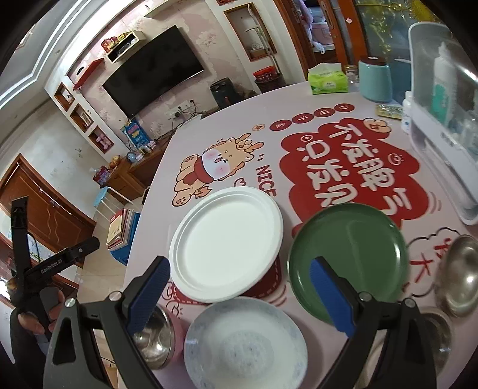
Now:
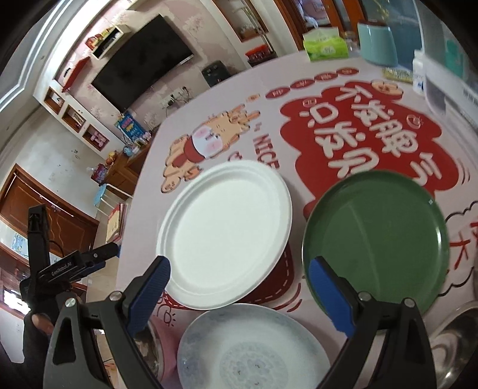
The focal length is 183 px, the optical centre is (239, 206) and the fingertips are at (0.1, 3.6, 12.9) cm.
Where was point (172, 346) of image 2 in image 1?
[180, 333]
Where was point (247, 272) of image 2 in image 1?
[245, 275]
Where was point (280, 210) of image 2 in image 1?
[274, 230]
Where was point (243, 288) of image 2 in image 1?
[243, 285]
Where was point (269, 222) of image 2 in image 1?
[264, 238]
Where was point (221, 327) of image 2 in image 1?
[222, 317]
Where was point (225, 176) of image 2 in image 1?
[231, 198]
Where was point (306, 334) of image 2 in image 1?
[289, 323]
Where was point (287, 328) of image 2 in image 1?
[275, 319]
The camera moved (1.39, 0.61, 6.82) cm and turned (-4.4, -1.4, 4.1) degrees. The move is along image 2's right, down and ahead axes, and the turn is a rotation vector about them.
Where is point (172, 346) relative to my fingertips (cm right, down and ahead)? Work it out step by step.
Match in image 1: (180, 333)
Lens distortion: too large to triangulate
Estimated depth: about 16.5 cm
Right of the camera: about -8.3 cm
Down from the camera: about 17.0 cm
From the fingertips = (right, down, depth) - fingertips = (-8.3, 17.0, 16.5) - (0.1, 3.6, 12.9) = (-8.4, 13.4, 3.6) cm
Between the fingers? no
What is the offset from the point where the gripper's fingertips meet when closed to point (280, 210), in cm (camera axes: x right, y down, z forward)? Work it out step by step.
Match in image 1: (274, 230)
Lens distortion: small
Corrected for the turn = (274, 230) rotated by (4.4, 1.4, -4.1) degrees = (280, 213)
Shift in y = 213 - 210 = 3 px, too small to triangulate
Estimated depth: about 20.5 cm
Right of the camera = (x - centre x) * depth / focal length = (280 - 239) * 20.5 / 183 = 4.6 cm
Down from the camera = (y - centre y) * depth / focal length = (210 - 206) * 20.5 / 183 = 0.4 cm
From the fingertips = (right, down, depth) - fingertips = (4.6, 0.4, 20.5) - (0.1, 3.6, 12.9) = (4.5, -3.2, 7.6) cm
Between the fingers? no
